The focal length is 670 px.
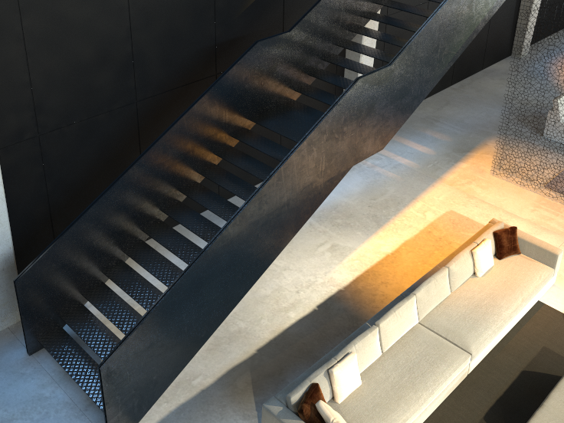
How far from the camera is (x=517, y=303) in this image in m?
8.68

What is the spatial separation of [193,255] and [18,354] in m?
2.34

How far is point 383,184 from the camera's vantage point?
1162cm

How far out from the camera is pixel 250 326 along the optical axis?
877 cm

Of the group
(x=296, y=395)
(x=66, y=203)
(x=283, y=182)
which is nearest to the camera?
(x=296, y=395)

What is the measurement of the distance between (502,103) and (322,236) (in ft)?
21.2

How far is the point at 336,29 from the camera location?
390 inches

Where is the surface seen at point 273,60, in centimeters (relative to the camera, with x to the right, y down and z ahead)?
(-12, -209, 916)

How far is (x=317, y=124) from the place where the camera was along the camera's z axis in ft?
25.0

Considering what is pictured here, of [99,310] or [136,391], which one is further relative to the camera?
[99,310]

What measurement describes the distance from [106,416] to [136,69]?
4174 mm

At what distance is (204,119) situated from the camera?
8705mm

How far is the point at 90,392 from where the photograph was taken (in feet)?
25.1

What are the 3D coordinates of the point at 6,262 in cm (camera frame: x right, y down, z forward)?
(-327, 59, 815)

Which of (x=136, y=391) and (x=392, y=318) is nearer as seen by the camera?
(x=136, y=391)

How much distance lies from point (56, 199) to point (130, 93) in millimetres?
1654

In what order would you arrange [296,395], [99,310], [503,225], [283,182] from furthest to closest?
[503,225]
[99,310]
[283,182]
[296,395]

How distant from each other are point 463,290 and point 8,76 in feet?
20.0

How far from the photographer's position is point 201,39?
921 cm

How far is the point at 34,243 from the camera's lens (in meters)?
8.69

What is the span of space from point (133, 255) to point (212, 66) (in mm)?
2947

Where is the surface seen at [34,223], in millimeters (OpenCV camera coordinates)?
(-3107, 140, 8562)
